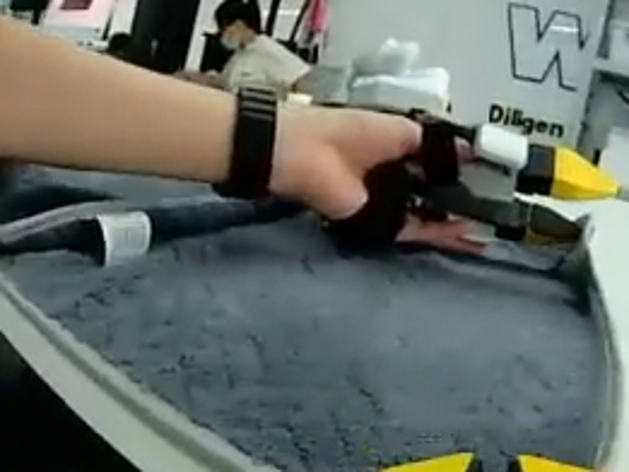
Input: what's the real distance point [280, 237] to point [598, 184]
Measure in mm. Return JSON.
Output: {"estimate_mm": 209}
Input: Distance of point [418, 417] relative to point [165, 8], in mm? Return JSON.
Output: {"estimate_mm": 3184}
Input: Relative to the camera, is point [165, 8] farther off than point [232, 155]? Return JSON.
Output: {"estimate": true}
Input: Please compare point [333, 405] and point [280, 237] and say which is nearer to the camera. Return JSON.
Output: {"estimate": "point [333, 405]"}
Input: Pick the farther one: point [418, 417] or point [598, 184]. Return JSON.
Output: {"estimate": "point [598, 184]"}
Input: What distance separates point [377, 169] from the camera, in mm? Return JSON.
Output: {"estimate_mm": 313}
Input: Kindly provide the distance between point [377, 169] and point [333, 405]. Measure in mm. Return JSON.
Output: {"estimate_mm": 182}
